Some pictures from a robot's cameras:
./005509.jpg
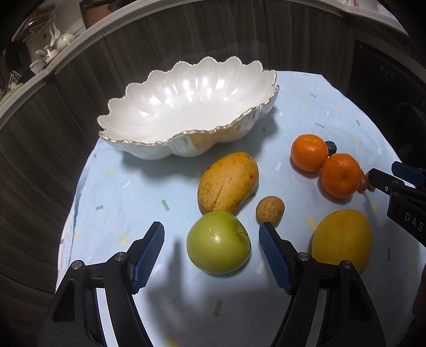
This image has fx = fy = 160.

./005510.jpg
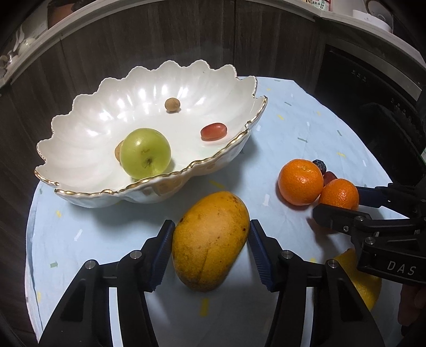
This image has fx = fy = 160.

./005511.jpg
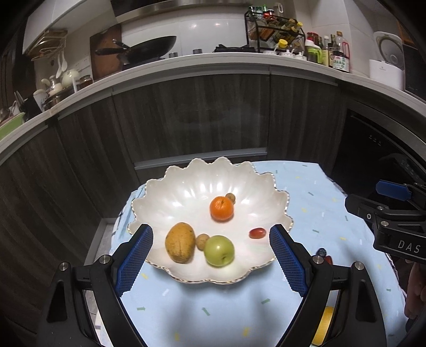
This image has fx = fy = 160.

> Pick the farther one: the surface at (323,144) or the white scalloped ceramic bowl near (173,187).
surface at (323,144)
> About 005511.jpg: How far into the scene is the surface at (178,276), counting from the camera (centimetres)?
18.4
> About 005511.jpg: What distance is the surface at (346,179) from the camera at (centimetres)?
59.8
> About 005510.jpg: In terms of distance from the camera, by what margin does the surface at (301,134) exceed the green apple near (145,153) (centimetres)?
8.3
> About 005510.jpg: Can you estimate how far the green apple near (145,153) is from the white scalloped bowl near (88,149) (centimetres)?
13.2
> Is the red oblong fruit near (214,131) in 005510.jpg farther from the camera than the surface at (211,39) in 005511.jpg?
No.
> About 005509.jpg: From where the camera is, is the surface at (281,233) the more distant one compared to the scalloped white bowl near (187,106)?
No.
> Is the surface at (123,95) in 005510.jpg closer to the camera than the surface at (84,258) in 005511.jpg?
Yes.
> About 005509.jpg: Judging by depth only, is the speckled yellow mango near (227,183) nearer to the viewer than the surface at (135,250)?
No.
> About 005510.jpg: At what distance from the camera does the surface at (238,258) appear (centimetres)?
11.7
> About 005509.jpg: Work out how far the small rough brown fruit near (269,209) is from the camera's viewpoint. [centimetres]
12.9
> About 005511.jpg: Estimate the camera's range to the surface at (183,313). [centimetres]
18.2
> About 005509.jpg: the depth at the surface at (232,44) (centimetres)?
43.2
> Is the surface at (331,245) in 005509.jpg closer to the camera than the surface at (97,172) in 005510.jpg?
Yes.
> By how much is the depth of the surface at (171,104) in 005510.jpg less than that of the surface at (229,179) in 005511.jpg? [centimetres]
15.9
